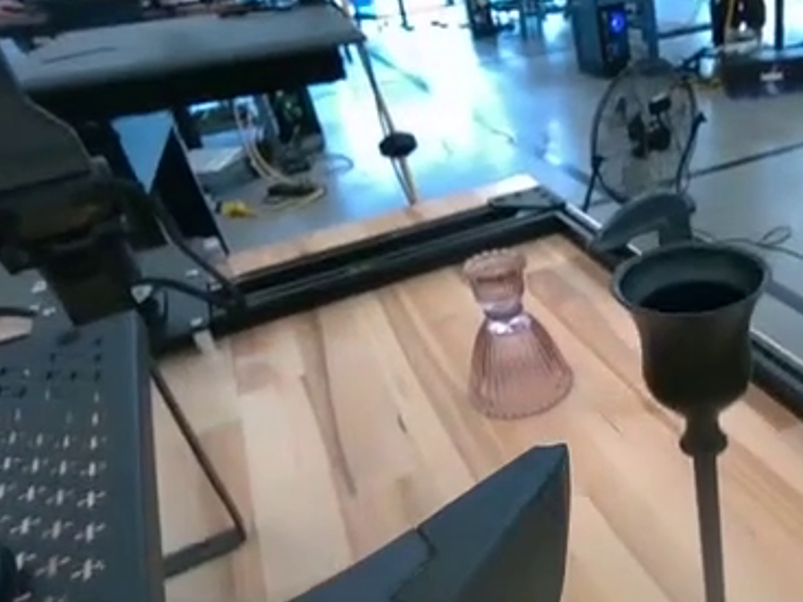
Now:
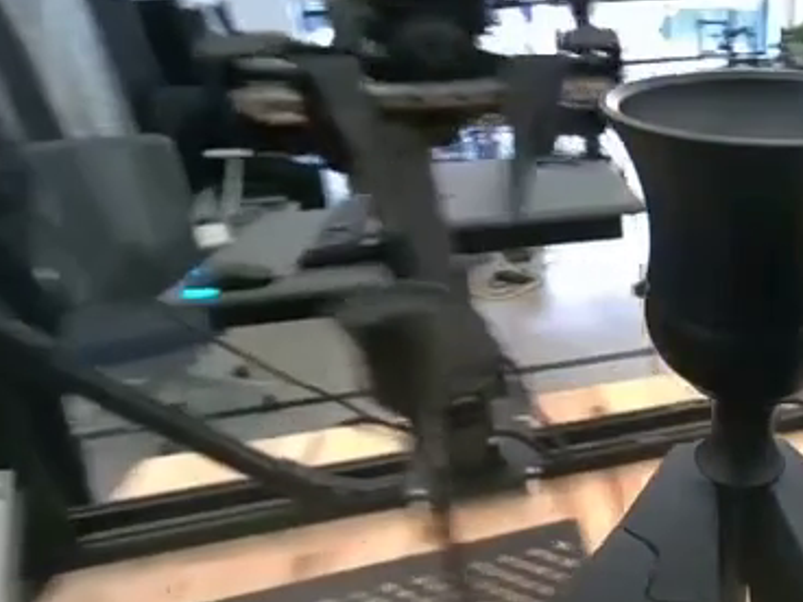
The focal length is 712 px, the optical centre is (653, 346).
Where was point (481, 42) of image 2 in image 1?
out of view
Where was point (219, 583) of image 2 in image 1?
out of view
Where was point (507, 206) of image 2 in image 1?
[188, 48]
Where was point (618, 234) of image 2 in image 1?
[341, 75]
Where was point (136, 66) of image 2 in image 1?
out of view
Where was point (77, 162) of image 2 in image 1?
out of view
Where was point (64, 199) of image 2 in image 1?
out of view
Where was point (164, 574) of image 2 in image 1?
out of view
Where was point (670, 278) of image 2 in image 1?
moved
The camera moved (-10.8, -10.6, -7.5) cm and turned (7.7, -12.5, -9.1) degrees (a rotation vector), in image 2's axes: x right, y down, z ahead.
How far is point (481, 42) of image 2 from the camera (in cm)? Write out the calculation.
Same point in image 1: out of view, so can't triangulate
Depth ≈ 33.5 cm
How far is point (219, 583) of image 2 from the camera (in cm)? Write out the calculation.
Same point in image 1: out of view, so can't triangulate
Depth ≈ 59.0 cm
